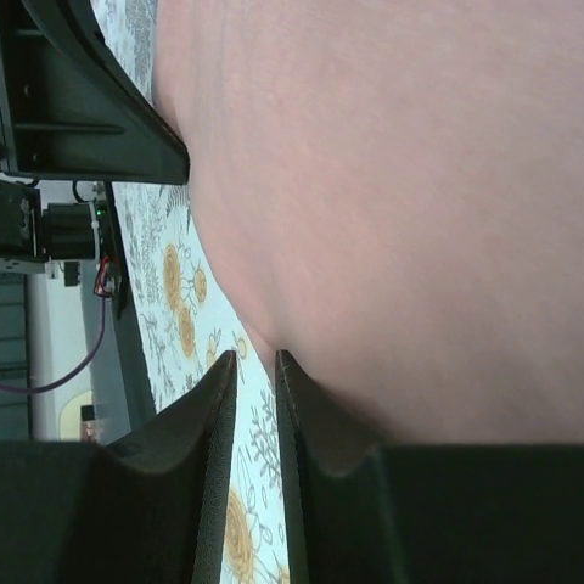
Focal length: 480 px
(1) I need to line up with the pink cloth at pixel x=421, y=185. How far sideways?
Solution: right: 0.034 metres
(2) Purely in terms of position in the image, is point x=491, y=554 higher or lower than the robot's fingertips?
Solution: lower
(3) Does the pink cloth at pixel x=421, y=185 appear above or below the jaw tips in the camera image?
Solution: above
